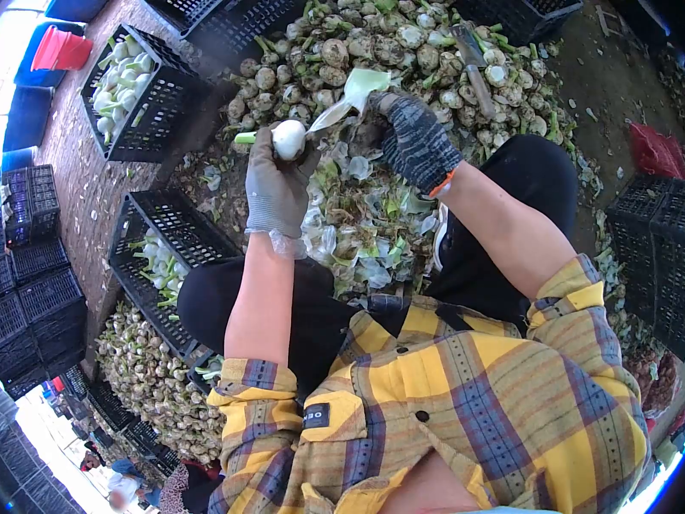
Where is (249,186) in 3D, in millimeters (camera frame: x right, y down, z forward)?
(-98, -76, 263)

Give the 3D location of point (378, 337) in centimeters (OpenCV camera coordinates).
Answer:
(5.2, 11.3, 35.8)

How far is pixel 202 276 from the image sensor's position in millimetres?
306

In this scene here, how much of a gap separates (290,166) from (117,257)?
0.78 m

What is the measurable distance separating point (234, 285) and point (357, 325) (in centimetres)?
19.6

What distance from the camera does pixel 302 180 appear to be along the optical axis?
12.62 inches

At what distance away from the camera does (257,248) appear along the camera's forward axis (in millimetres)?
275

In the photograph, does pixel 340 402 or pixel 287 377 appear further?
pixel 287 377

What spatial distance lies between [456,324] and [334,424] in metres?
0.23

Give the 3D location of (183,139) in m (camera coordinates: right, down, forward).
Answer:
(-0.495, -0.372, 0.661)

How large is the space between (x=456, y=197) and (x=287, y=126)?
0.638 feet

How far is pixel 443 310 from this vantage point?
355 mm

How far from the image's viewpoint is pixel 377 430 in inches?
7.87

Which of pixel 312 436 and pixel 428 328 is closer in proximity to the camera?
pixel 312 436

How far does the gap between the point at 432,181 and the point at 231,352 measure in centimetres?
29.0

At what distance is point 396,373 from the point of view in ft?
0.83

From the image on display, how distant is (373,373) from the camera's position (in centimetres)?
25.9

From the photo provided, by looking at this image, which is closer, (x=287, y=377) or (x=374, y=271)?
(x=287, y=377)

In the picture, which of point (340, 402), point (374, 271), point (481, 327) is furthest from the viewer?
point (374, 271)

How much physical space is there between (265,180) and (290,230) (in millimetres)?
61

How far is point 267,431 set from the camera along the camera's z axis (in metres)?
0.21

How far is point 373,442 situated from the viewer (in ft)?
0.62

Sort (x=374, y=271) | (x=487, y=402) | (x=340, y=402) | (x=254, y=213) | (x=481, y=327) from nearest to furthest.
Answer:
(x=487, y=402)
(x=340, y=402)
(x=254, y=213)
(x=481, y=327)
(x=374, y=271)
